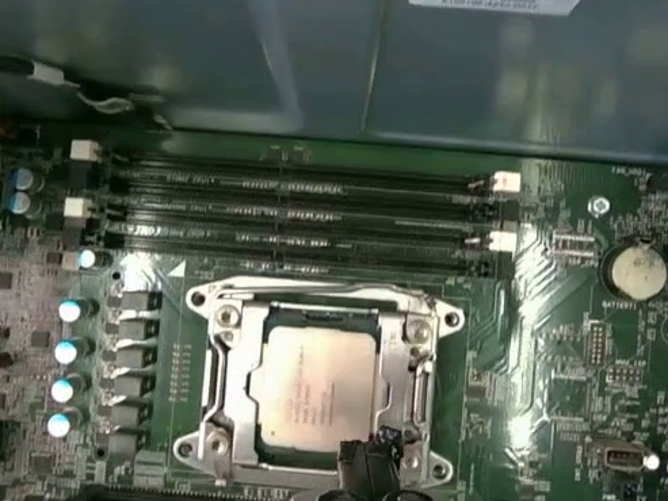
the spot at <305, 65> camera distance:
140 mm
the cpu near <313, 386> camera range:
192 mm
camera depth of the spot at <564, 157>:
202 mm
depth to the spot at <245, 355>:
194 mm
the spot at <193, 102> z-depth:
184 mm
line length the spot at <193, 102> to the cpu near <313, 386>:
108 mm
